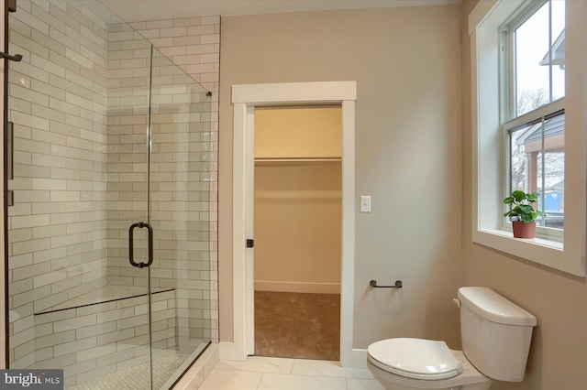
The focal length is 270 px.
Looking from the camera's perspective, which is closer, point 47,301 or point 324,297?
point 47,301

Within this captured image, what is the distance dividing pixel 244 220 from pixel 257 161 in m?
1.40

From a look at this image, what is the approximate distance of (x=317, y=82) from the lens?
1.93 metres

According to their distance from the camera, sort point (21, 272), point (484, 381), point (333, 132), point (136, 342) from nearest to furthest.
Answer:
1. point (484, 381)
2. point (21, 272)
3. point (136, 342)
4. point (333, 132)

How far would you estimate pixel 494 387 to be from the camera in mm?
1493

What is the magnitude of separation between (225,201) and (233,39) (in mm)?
1220

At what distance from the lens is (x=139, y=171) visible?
205 cm

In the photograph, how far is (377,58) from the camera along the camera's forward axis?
191cm

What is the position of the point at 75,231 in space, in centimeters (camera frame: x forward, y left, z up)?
(196, 158, -26)

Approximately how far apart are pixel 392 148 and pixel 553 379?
1392mm

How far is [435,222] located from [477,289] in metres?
0.51

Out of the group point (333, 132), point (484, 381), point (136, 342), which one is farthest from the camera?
point (333, 132)

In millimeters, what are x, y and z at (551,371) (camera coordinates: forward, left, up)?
(1097, -1052, -720)

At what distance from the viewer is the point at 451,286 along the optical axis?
187cm

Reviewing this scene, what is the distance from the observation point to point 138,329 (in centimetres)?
186

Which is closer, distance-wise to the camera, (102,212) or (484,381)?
(484,381)

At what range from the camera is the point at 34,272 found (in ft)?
5.34

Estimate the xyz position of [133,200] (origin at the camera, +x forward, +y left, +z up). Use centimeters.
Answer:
(207, 123, -4)

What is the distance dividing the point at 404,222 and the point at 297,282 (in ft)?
6.23

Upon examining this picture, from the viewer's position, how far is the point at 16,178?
1387 millimetres

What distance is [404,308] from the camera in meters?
1.90

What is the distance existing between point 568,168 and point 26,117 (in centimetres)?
265

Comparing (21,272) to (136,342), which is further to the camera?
(136,342)
